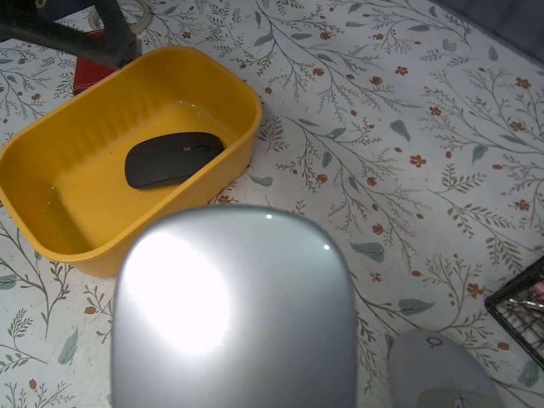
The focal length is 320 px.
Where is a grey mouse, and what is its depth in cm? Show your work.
Location: (235, 356)
Opposite edges: (111, 371), (356, 371)
Apparent size = 356 - 111 = 245 px
True size ≈ 5.3 cm
Depth = focal length · true size / apparent size = 320 · 5.3 / 245 = 6.9 cm
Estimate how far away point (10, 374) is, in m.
0.275
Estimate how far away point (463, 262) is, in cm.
30.3
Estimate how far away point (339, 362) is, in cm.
6.8
